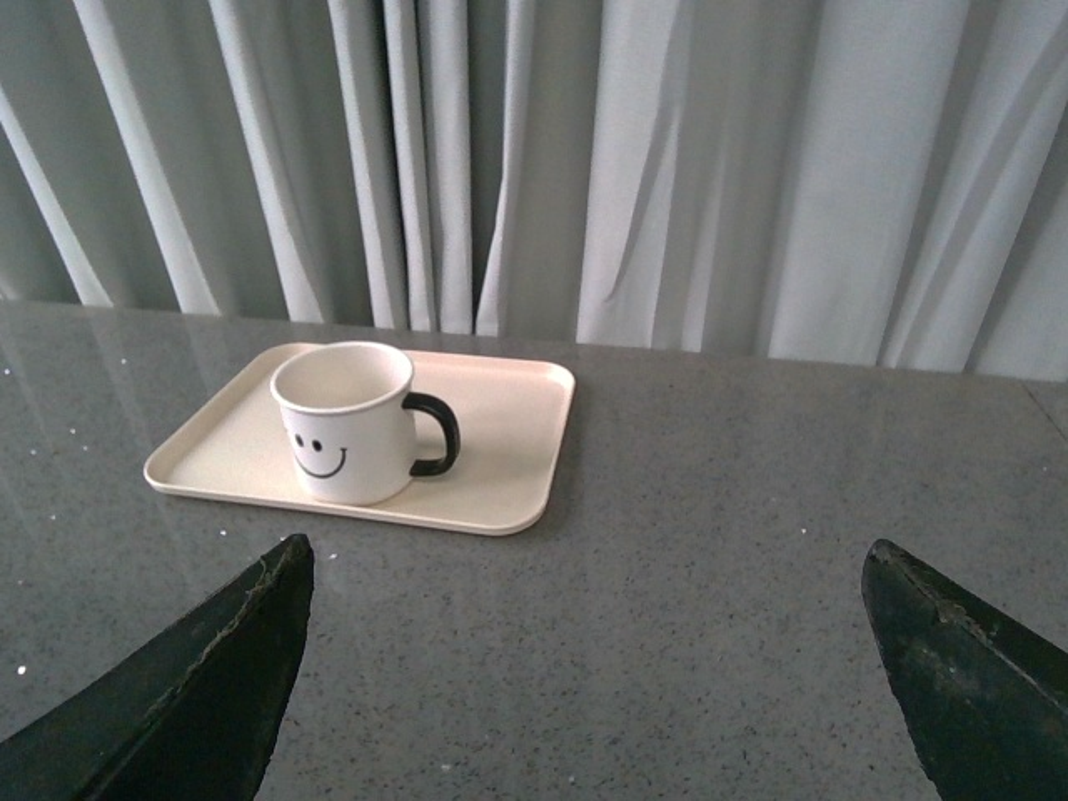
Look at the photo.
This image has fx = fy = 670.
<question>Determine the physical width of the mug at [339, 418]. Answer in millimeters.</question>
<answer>99 mm</answer>
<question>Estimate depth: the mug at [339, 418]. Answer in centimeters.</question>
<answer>42.1 cm</answer>
